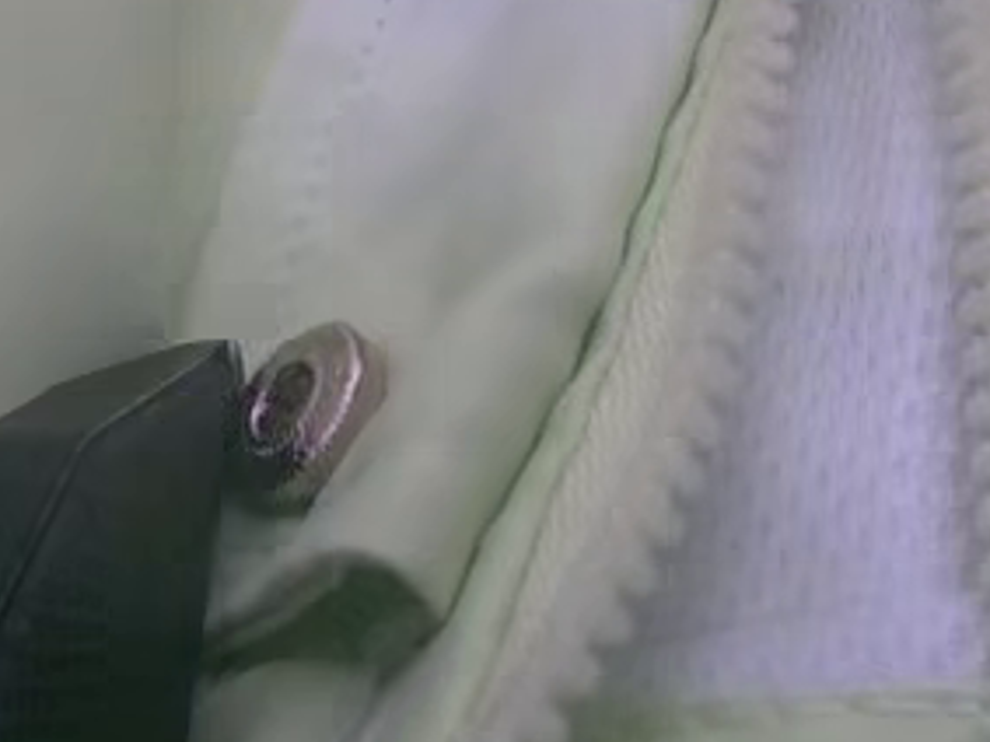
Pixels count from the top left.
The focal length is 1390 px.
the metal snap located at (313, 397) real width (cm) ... 1.2
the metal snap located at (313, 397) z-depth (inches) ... 3.5
